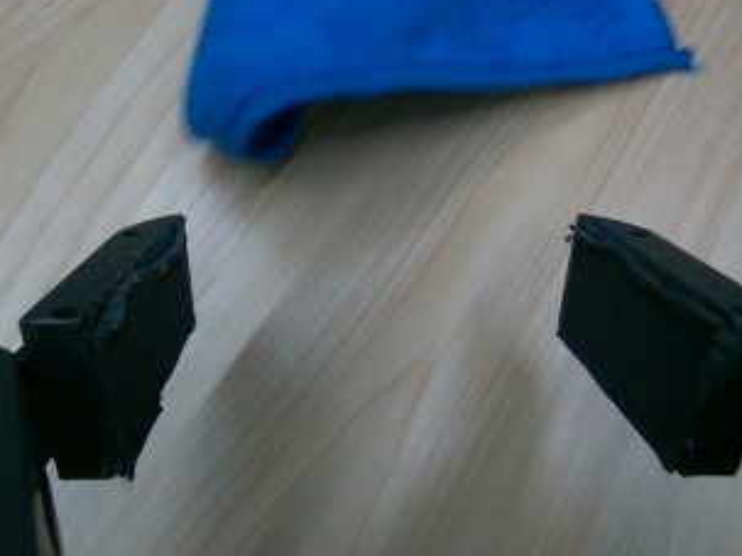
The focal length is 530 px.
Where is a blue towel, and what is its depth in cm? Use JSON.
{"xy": [322, 35], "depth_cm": 13.9}
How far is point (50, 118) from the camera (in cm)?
14.3
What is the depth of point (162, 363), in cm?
8.8
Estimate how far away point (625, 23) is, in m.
0.149
